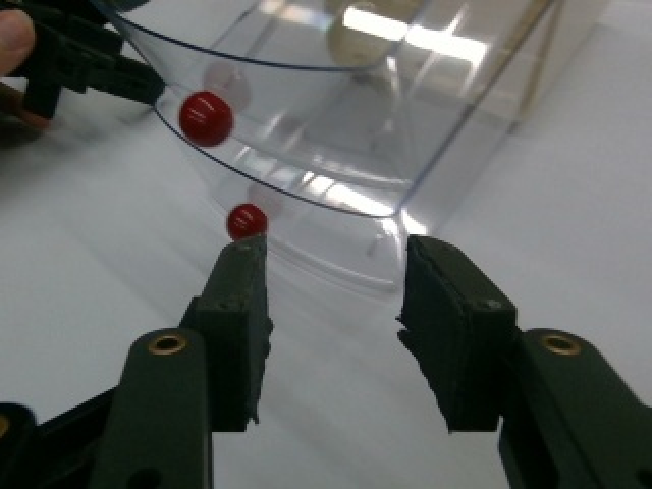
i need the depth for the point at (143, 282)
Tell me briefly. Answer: The point at (143, 282) sits about 20.7 centimetres away.
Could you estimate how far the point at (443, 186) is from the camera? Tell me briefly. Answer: Looks like 22.8 centimetres.
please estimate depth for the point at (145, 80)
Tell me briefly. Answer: Estimated at 27.2 centimetres.
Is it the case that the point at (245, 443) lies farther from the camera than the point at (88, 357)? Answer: No.
